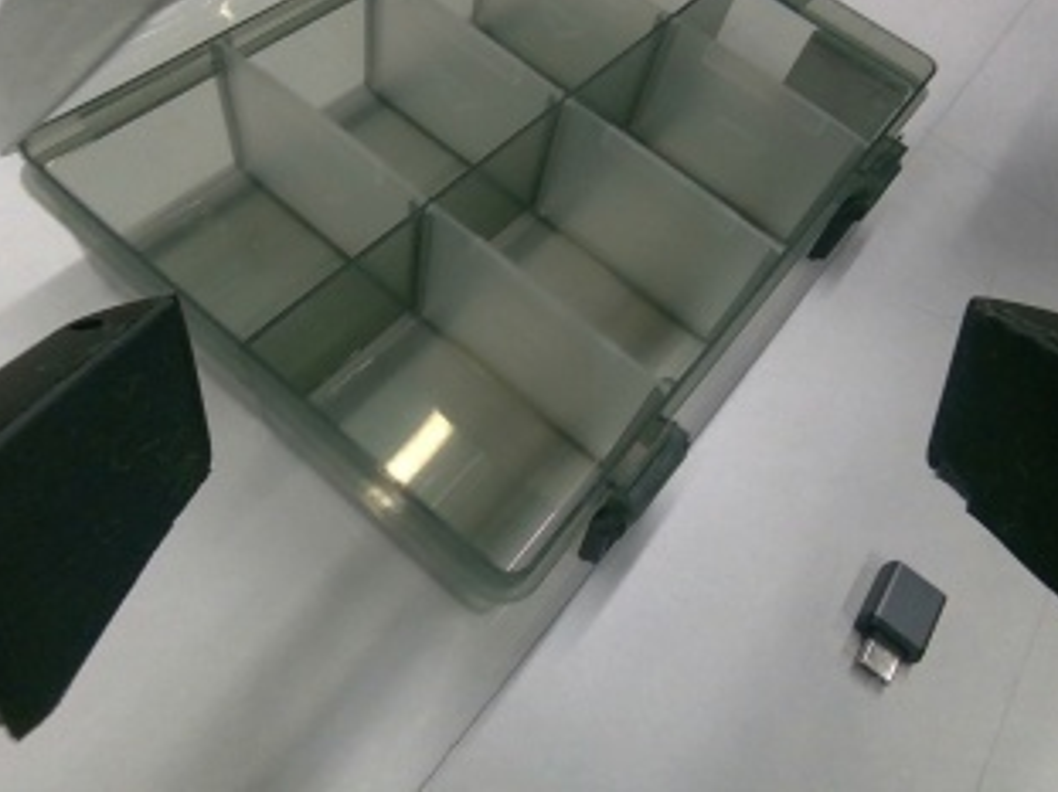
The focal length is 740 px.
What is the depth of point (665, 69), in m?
0.207
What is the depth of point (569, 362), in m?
0.156
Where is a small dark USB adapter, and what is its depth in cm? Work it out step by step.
Pixel: (903, 606)
Edges: (874, 674), (916, 577)
Size in pixels = sqrt((916 - 874)**2 + (674 - 577)**2) = 106 px
Actual size ~ 2.4 cm
Distance from the camera = focal length * actual size / size in pixels = 740 * 2.4 / 106 = 16.8 cm
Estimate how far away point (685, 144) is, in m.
0.219
